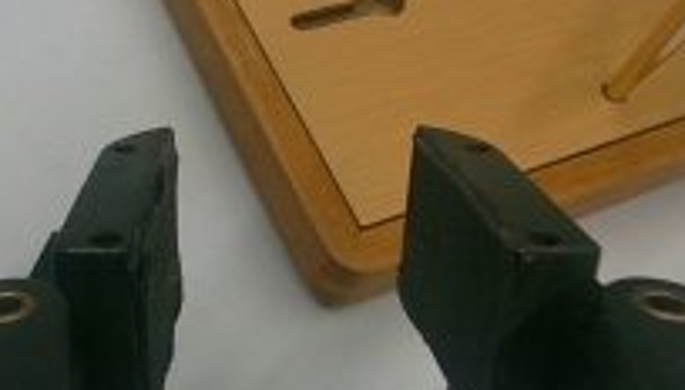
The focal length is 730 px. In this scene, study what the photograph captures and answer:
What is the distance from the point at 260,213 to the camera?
0.552 feet

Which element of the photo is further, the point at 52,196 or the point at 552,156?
the point at 552,156

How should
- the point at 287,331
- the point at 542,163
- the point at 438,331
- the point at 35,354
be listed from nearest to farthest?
the point at 35,354 → the point at 438,331 → the point at 287,331 → the point at 542,163

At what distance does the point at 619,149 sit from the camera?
186 millimetres

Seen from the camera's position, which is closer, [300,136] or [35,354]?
[35,354]

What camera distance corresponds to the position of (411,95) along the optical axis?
0.18 meters

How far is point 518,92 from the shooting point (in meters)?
0.18

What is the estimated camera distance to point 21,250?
0.15 m

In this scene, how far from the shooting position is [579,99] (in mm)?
190

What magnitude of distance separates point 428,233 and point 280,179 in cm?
6.3

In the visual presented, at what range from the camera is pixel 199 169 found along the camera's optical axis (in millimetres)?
170

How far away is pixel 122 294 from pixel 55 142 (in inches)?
3.85

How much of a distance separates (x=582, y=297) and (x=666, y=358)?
13 mm

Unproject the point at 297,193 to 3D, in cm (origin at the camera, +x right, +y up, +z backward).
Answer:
(-1.0, 0.0, -15.6)

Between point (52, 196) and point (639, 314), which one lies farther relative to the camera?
point (52, 196)

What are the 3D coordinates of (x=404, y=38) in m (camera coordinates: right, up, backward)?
(0.014, 0.038, -0.184)

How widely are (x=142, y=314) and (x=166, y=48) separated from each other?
0.12m

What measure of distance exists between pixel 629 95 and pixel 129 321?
15.4 centimetres

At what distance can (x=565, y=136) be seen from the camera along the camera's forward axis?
18.3 cm

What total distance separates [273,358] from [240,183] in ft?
0.14

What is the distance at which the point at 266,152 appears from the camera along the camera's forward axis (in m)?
0.16

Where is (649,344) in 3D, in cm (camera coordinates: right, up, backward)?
(2.9, -1.4, -7.3)

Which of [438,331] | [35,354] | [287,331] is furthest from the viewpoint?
[287,331]
